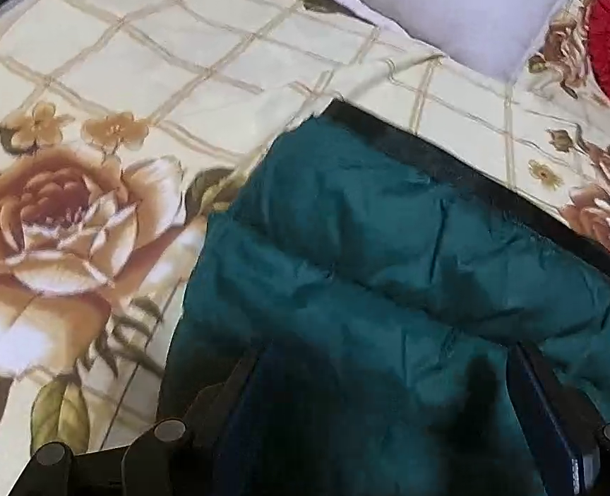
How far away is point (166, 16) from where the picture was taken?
1.292 feet

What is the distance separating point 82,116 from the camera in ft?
0.979

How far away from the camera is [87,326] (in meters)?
0.214

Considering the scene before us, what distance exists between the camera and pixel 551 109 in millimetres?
504

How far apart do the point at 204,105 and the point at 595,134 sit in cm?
54.2

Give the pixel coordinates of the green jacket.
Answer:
[398, 290]

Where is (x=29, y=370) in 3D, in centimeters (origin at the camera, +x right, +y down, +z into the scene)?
(-14.9, 6.2, 19.0)

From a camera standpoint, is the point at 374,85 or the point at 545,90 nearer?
the point at 374,85

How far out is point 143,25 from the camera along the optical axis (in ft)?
1.214

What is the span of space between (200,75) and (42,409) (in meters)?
0.296

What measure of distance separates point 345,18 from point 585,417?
1.814 feet

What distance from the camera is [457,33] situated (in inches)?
20.40

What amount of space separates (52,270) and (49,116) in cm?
14.0

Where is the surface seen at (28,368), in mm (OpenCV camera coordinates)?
(-150, 62, 191)

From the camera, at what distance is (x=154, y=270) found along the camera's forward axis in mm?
235

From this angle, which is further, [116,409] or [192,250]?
[192,250]

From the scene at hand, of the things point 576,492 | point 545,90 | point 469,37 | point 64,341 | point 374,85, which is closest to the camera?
point 576,492

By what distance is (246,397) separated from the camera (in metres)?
0.089
